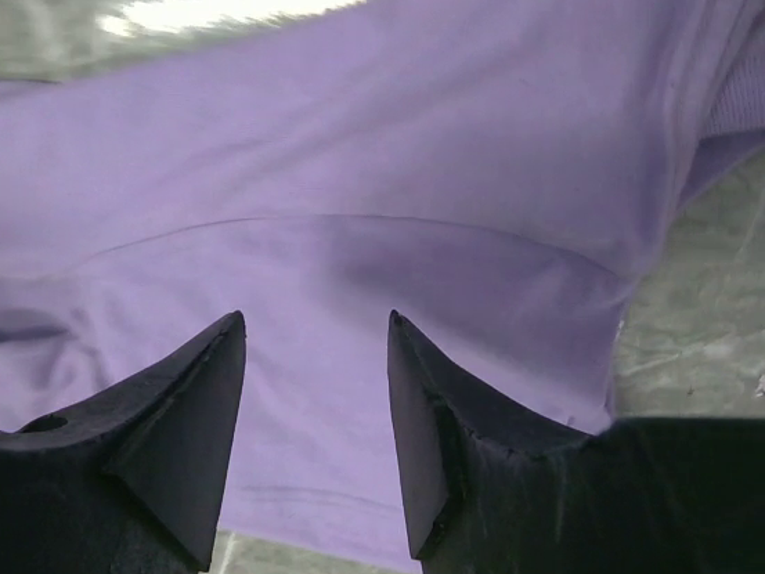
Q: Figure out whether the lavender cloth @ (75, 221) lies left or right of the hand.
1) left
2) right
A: 1
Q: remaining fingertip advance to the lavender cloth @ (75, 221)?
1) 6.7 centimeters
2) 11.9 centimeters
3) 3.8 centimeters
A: 1
